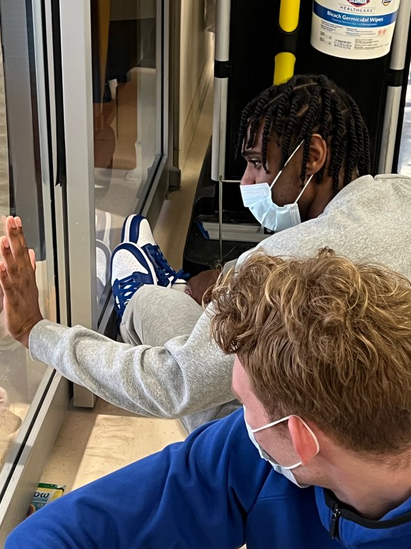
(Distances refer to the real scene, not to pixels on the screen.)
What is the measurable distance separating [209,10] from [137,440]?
8.40 ft

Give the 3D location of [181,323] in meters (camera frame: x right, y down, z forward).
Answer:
(-0.05, 0.10, 1.83)

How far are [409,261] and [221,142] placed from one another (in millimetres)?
1377

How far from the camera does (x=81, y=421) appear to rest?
213 centimetres

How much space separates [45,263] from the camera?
76.4 inches

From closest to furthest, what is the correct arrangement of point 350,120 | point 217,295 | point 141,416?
point 217,295 < point 350,120 < point 141,416

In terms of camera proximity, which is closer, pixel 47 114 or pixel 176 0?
pixel 47 114

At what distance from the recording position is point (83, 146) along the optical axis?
5.95ft

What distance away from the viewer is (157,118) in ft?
10.3

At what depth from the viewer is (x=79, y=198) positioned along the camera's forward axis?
189cm

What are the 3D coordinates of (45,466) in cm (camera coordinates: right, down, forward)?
(-37, 45, 197)

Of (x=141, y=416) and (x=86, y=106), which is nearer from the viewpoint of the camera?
(x=86, y=106)

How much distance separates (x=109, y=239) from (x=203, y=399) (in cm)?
109

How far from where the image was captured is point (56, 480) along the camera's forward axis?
1.93 meters

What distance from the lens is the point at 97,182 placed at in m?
2.24

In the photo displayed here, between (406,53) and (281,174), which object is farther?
(406,53)

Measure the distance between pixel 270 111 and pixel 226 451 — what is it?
0.80 m

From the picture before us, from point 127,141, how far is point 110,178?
27 centimetres

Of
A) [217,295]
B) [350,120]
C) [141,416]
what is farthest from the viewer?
[141,416]

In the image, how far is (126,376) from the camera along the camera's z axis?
1.47 metres

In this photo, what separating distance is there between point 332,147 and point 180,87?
5.63 feet

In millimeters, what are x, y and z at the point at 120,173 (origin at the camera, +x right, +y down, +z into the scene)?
(-260, -309, 2627)

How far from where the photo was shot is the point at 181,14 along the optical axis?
3.22 meters
